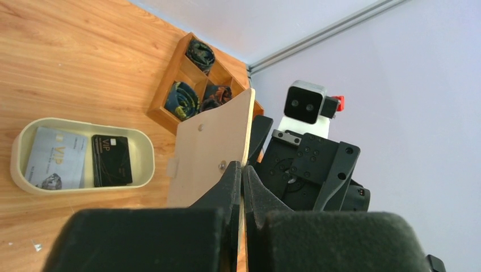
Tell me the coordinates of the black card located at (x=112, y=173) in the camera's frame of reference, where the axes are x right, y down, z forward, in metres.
(-0.223, 0.058, 0.410)
